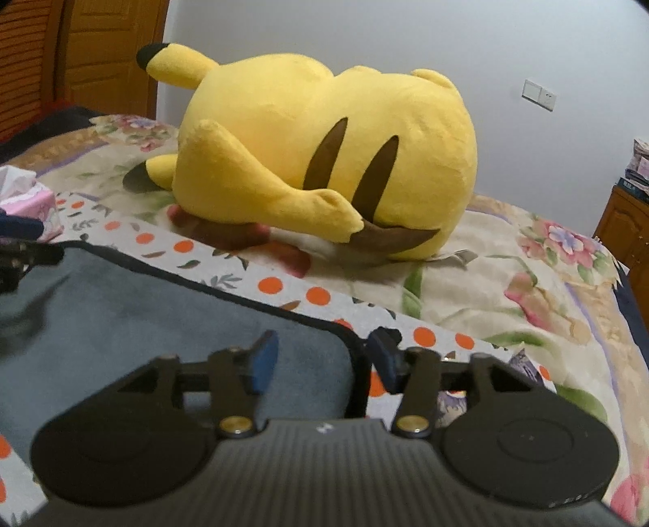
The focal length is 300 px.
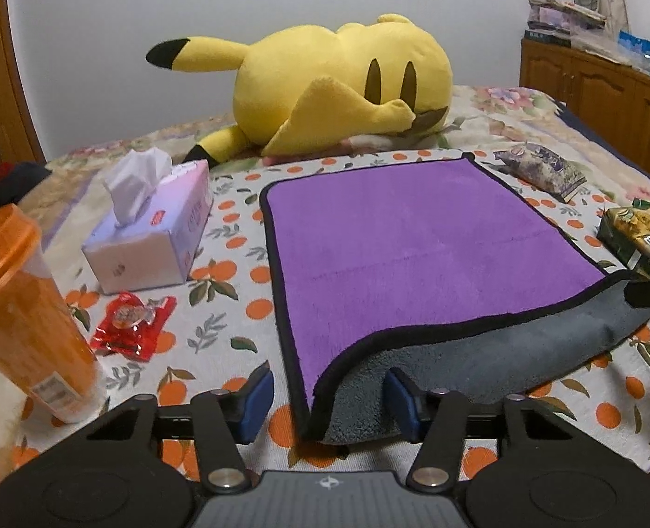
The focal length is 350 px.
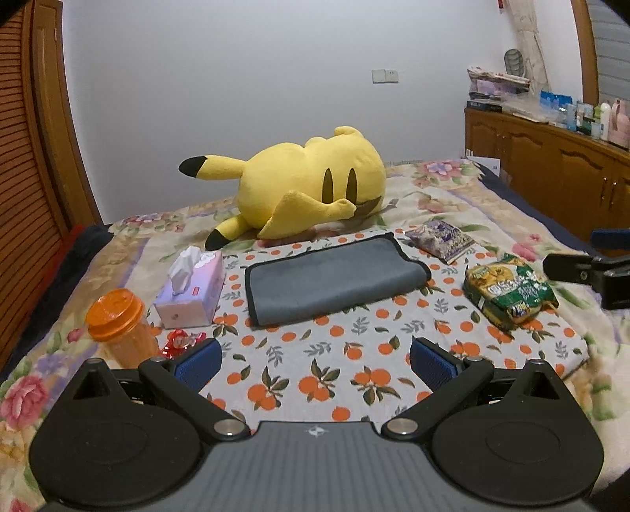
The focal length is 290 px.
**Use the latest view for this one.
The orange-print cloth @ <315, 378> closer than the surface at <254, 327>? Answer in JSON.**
{"value": true}

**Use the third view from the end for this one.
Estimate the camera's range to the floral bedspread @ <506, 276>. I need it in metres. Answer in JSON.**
{"value_m": 0.385}

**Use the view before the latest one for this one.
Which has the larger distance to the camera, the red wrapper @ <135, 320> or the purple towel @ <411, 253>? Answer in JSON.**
{"value": "purple towel"}

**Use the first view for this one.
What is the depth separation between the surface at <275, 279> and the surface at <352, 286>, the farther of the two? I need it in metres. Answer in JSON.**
{"value_m": 0.062}

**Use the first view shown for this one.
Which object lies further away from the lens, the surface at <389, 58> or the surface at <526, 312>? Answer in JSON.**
{"value": "surface at <389, 58>"}

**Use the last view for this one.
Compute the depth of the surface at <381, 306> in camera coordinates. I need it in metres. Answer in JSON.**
{"value_m": 0.455}

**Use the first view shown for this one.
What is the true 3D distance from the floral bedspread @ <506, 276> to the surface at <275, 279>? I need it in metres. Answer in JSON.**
{"value_m": 0.333}

